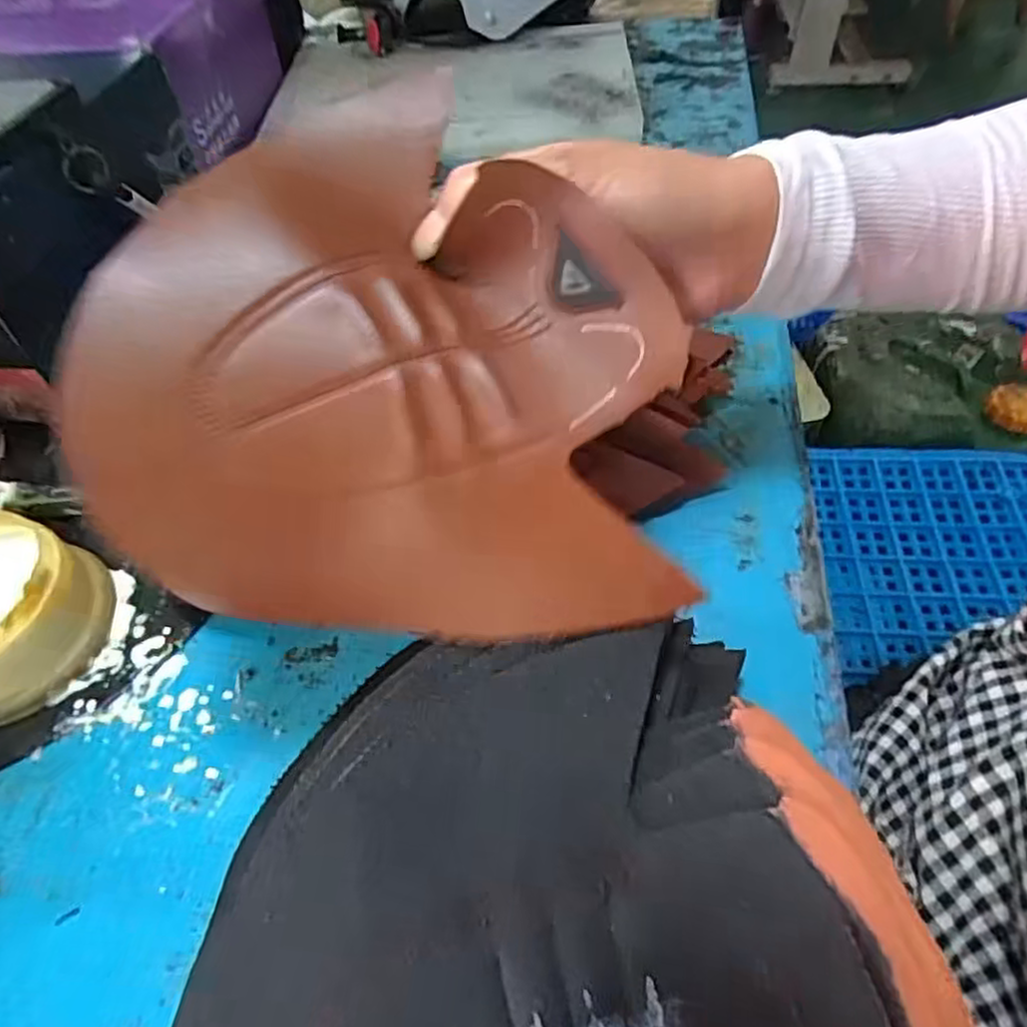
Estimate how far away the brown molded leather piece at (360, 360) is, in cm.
23.2
